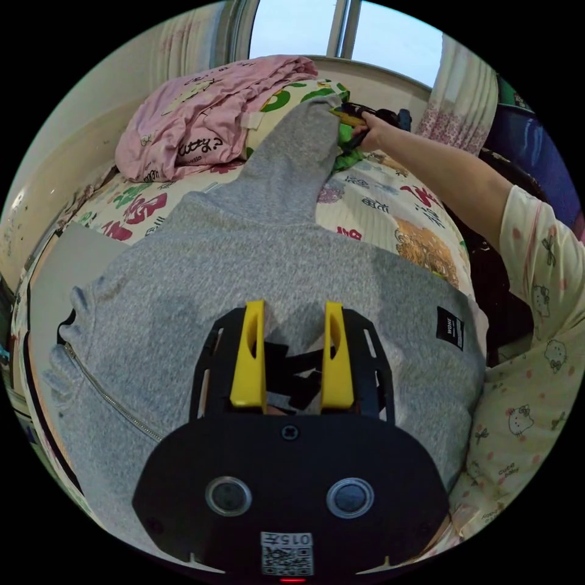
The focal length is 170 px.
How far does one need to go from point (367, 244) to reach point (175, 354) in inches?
17.71

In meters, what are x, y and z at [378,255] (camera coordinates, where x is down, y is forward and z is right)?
(-0.099, 0.361, 0.195)

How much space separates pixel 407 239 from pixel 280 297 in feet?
1.396

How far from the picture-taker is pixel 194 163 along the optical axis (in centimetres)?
55.1

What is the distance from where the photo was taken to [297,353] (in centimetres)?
25.1

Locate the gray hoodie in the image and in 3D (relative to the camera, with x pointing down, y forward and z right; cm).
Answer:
(243,273), at (-4.7, 31.0, -9.3)

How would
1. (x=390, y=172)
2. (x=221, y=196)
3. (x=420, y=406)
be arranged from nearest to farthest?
(x=420, y=406) → (x=221, y=196) → (x=390, y=172)

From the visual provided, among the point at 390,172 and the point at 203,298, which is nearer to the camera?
the point at 203,298

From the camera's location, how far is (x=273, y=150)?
49.2cm

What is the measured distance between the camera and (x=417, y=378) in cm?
23.3

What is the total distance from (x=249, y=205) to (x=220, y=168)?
414 millimetres

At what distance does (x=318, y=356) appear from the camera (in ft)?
0.820

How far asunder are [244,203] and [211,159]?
0.418 m

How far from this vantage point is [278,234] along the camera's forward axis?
0.369 metres

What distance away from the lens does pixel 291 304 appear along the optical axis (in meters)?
0.285

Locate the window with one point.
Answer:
(317,27)

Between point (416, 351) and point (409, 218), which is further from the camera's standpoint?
point (409, 218)

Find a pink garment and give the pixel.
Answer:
(202, 116)

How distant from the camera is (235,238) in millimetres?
351

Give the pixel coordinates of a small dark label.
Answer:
[450,326]

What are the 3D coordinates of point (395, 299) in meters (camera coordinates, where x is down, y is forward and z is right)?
(0.001, 0.312, 0.204)

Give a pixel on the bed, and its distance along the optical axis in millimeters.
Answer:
(390,214), 496 millimeters
